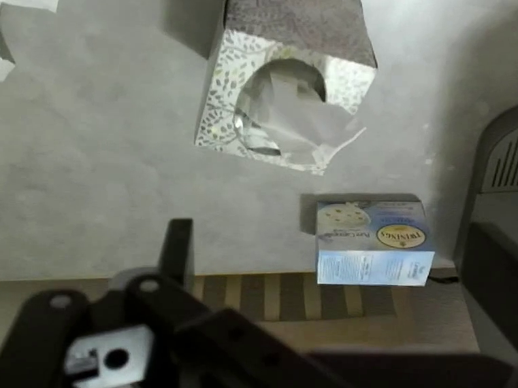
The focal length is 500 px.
In the comparison between the box at pixel (376,251) and the tissue at pixel (291,126), the closer to the camera is the tissue.
The real-world width of the box at pixel (376,251) is close to 12.6 cm.
The straight-line distance between the box at pixel (376,251) and the tissue at pixel (291,126) is 28.4 cm.
